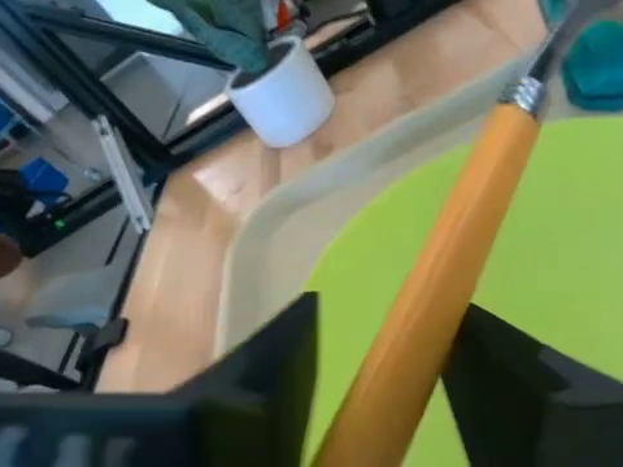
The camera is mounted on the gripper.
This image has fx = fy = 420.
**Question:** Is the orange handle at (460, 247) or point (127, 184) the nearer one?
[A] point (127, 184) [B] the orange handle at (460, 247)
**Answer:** [B] the orange handle at (460, 247)

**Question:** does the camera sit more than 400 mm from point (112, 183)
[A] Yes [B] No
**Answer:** [A] Yes

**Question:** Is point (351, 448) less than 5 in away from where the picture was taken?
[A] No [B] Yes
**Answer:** [B] Yes

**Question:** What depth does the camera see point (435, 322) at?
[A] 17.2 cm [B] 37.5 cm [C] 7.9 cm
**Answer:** [C] 7.9 cm

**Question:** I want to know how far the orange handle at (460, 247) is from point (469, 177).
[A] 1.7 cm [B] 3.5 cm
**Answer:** [A] 1.7 cm

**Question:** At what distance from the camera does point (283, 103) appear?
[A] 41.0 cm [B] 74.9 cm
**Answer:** [A] 41.0 cm

